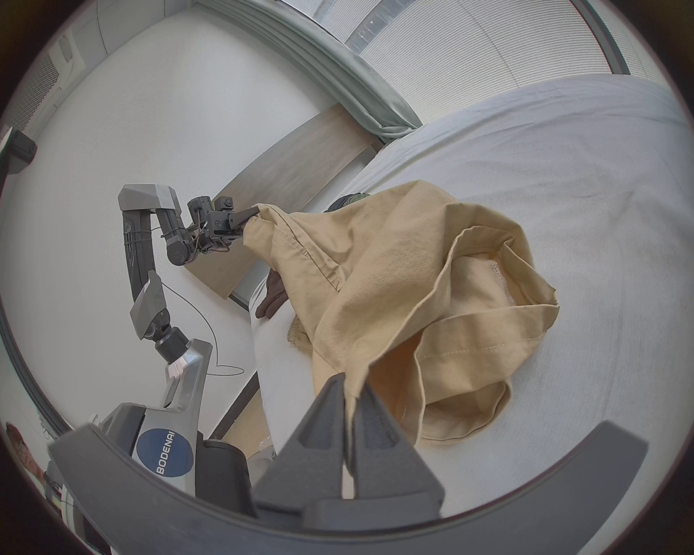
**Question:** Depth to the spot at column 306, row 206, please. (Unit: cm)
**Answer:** 106.7 cm.

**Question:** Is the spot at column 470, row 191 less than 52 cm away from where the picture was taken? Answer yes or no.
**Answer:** Yes

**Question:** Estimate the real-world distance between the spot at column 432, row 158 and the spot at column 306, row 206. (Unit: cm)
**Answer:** They're about 79.1 cm apart.

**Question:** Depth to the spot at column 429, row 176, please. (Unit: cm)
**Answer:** The camera is 39.2 cm from the spot at column 429, row 176.

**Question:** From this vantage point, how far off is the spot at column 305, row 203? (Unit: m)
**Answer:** Looks like 1.025 m.

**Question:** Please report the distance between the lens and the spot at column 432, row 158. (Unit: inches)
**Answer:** Around 17.8 in.

